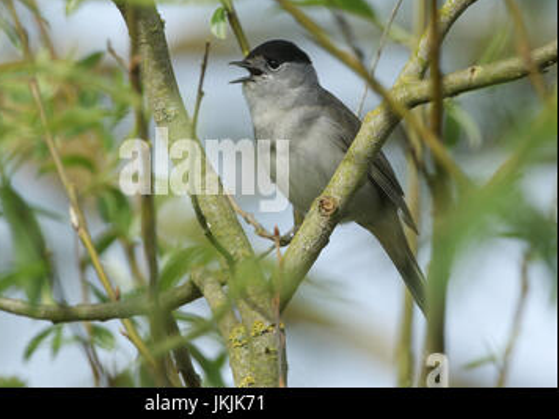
The distance between the lens and the thin twig at 69,192 is 57.2 cm.
From the lens, the green leaf at 25,242 is about 47.7 cm away.
From the camera's viewpoint, the closer of point 22,259 and point 525,162 is point 525,162.
The range from the camera to point 547,255 is 39.0 cm.
